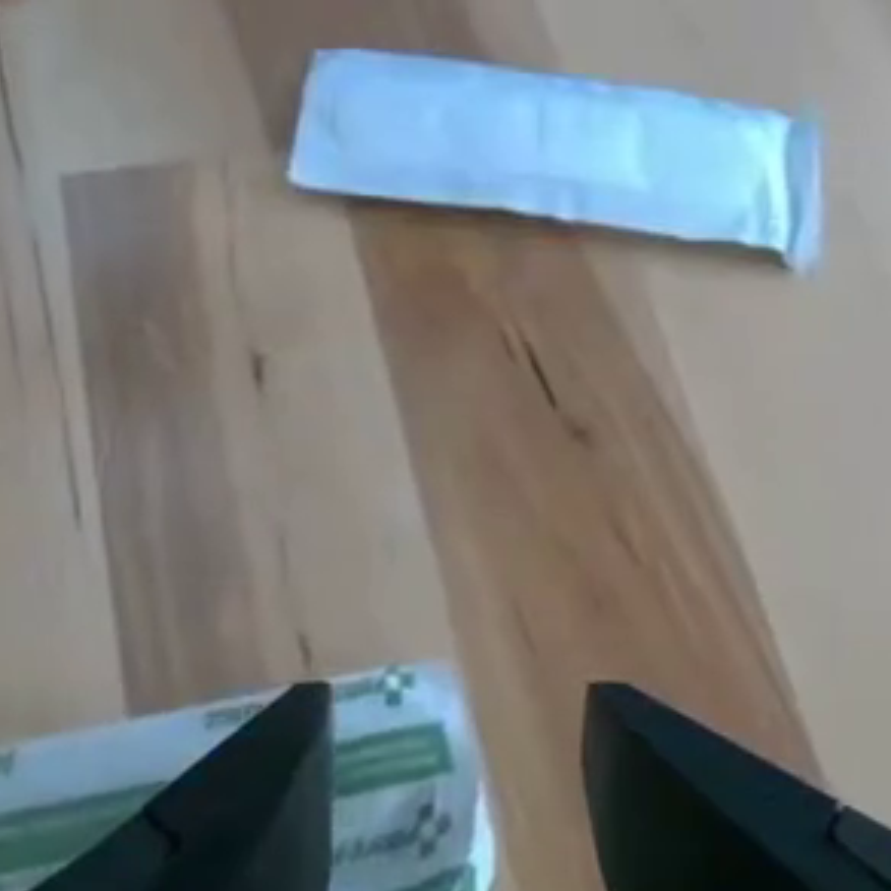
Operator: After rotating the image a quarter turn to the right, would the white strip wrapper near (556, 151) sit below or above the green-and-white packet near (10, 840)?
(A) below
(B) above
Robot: A
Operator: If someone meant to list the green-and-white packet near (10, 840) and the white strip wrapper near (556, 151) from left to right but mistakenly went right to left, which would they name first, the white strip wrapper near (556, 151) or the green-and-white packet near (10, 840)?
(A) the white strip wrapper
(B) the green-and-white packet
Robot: A
